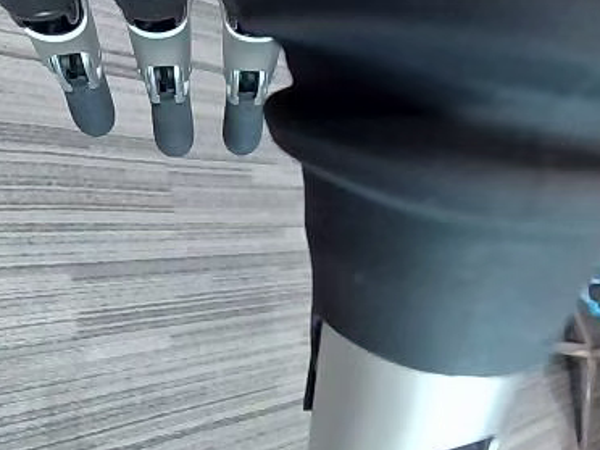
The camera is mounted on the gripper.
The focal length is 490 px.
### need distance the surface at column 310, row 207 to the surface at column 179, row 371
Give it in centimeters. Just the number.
61.5

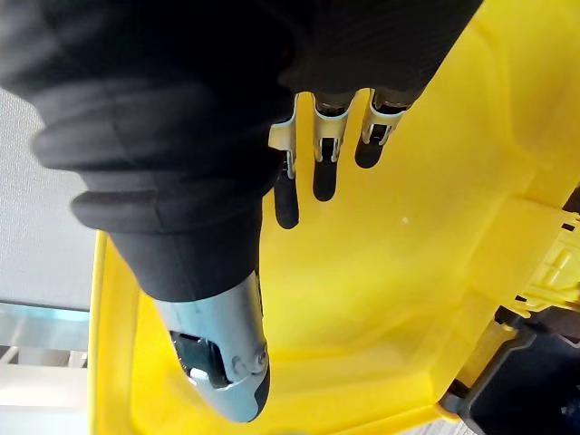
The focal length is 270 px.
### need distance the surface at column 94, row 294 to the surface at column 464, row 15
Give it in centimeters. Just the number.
14.4

